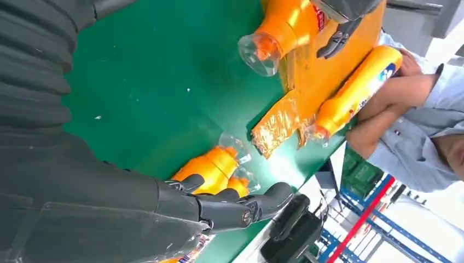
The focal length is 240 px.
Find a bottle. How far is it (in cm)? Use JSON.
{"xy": [381, 64], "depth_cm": 52.4}
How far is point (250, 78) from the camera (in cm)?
36.8
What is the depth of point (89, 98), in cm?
23.6
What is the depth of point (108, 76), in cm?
23.7
